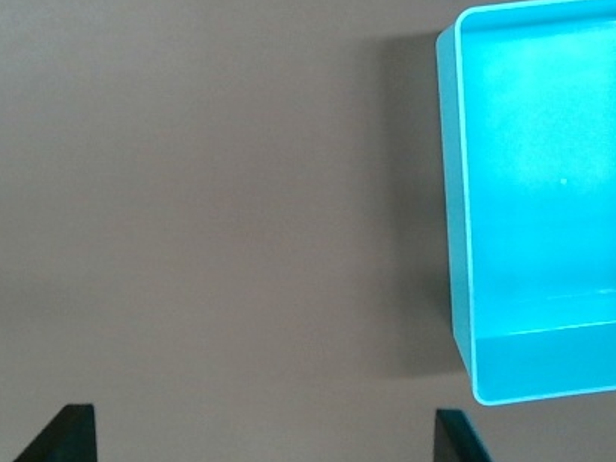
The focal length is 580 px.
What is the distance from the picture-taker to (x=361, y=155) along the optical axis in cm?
53.2

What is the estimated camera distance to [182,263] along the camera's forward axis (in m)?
0.556

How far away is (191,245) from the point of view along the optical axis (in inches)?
21.69

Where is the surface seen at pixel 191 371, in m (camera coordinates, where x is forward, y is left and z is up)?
(0.587, 0.117, -0.142)

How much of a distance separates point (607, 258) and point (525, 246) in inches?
3.30

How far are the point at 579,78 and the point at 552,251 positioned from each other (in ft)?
0.541

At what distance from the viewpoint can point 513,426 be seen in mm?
611

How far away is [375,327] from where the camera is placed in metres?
0.578

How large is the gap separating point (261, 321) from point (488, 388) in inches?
8.62

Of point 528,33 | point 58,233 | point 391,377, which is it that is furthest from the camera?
point 391,377

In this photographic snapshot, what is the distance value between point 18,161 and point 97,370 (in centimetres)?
21.9

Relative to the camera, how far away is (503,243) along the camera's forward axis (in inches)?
21.99

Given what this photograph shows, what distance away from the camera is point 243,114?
520 millimetres

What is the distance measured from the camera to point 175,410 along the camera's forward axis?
23.53 inches

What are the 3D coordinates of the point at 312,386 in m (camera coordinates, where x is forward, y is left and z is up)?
(0.594, -0.005, -0.159)

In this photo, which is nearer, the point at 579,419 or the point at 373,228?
the point at 373,228

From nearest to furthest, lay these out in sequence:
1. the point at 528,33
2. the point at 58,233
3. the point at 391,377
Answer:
the point at 528,33 < the point at 58,233 < the point at 391,377

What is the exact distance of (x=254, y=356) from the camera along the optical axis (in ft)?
1.915

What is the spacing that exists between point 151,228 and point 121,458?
0.834ft

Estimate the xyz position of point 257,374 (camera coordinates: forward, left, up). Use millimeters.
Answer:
(589, 51, -145)

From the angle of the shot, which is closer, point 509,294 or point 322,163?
point 322,163

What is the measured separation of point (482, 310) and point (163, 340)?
0.318m

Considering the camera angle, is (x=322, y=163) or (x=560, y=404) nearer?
(x=322, y=163)
